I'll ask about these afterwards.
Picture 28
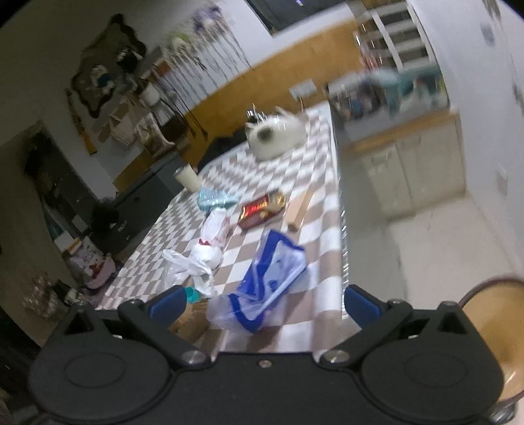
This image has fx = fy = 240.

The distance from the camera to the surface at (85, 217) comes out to 75 inches.
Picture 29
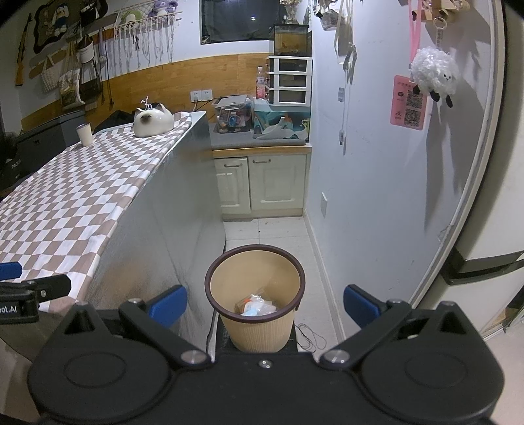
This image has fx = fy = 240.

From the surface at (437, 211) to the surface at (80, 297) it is 23 inches.
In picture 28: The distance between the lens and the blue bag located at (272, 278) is 10 inches.
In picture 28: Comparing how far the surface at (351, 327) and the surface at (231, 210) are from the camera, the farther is the surface at (231, 210).
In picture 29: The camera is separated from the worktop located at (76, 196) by 18 inches.
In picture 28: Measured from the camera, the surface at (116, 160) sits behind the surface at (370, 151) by 41 inches.
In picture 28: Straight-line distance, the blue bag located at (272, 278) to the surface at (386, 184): 42 inches.
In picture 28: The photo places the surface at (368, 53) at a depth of 36 inches.
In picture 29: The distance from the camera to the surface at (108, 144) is 32 inches.
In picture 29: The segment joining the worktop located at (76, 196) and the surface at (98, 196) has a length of 4 inches.
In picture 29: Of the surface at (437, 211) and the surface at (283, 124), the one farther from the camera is the surface at (283, 124).
